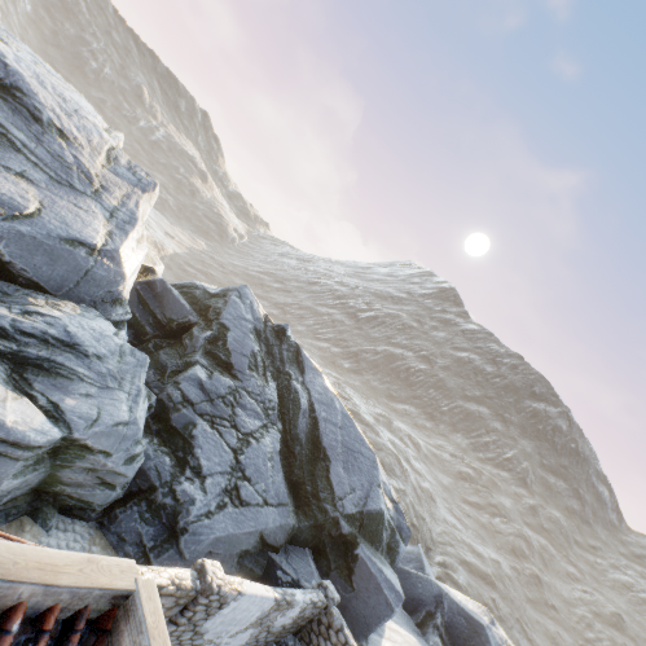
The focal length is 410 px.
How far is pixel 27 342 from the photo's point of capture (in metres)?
9.62

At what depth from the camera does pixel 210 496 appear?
38.5ft

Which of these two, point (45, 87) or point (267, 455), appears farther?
point (45, 87)

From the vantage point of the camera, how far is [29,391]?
890cm

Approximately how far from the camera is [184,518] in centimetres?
1119

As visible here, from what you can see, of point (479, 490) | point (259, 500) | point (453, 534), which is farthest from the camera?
point (479, 490)

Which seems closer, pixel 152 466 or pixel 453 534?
pixel 152 466

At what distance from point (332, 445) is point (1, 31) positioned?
2268 cm

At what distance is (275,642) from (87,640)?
1233 cm

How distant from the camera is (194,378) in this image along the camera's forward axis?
46.9 feet

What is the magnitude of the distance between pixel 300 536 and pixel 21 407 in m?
10.2

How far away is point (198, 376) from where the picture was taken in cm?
1448

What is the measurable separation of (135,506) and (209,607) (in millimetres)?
4533

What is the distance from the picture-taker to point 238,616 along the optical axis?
9.30m

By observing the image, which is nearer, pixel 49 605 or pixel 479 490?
pixel 49 605

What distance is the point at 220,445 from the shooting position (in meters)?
13.1

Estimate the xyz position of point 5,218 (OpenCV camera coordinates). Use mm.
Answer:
(-8336, -2735, 10349)

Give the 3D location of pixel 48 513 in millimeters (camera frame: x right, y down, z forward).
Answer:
(-6737, 4672, 9500)

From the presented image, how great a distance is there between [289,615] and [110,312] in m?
10.8

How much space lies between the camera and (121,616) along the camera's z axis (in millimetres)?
2163

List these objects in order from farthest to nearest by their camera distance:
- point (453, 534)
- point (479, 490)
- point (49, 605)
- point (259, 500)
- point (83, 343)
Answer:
point (479, 490)
point (453, 534)
point (259, 500)
point (83, 343)
point (49, 605)

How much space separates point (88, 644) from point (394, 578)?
657 inches

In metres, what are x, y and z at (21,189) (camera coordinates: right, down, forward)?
(-8.92, -3.91, 11.70)
